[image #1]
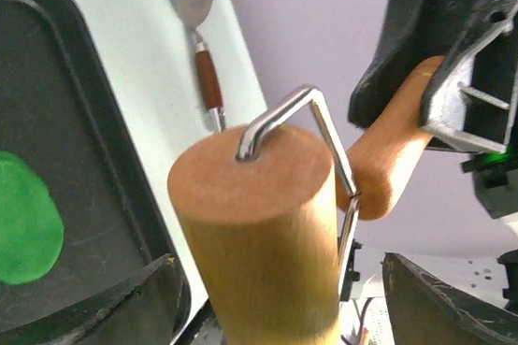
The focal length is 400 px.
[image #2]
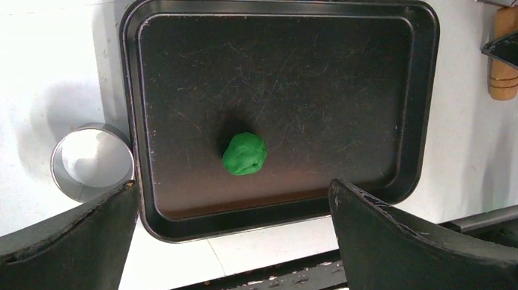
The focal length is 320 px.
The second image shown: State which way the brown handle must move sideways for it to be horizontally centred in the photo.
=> Left.
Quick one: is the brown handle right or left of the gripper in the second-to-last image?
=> Right.
